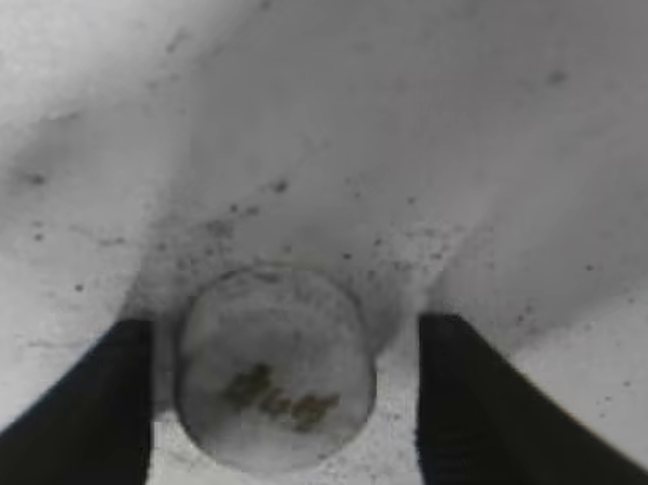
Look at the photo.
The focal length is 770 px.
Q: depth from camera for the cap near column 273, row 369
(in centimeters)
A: 10.4 centimeters or so.
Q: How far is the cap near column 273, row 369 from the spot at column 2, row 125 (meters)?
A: It's about 0.047 meters.
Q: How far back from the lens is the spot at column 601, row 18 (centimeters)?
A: Maybe 9.5 centimeters.
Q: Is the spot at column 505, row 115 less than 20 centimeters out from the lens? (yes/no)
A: yes
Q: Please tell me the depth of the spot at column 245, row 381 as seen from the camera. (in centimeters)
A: Its depth is about 10.4 centimeters.
